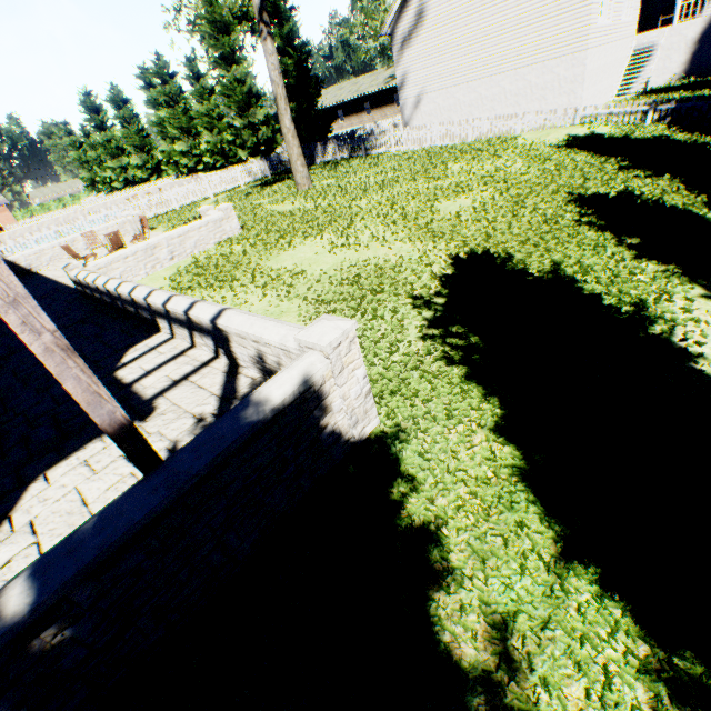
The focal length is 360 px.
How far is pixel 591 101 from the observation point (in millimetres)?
18125

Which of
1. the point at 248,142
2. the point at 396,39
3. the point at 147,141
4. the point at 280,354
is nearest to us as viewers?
the point at 280,354

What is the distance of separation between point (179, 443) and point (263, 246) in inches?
313

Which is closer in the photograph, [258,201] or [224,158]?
[258,201]

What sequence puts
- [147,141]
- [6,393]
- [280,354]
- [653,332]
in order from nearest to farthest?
1. [280,354]
2. [653,332]
3. [6,393]
4. [147,141]

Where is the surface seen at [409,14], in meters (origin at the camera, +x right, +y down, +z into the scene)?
(2.94, -18.59, 19.41)

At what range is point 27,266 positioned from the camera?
1623 cm

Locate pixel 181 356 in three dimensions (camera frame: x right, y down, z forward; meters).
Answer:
(-2.84, 0.01, 5.81)

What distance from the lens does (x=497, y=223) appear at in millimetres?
8977

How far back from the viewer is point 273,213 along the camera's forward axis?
576 inches

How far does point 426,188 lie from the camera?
12508 mm

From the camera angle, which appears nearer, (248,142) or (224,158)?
(248,142)

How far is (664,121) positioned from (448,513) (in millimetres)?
18587

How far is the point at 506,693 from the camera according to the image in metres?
2.39

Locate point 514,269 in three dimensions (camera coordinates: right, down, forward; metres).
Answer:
(3.23, -1.74, 7.20)

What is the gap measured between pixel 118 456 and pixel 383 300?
488cm

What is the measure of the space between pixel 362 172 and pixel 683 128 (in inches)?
516

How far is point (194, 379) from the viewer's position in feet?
16.7

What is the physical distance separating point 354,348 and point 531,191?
988cm

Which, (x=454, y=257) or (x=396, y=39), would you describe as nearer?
(x=454, y=257)

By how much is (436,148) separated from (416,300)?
16.6 meters

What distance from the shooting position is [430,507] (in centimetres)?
358

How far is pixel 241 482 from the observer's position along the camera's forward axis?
288 centimetres
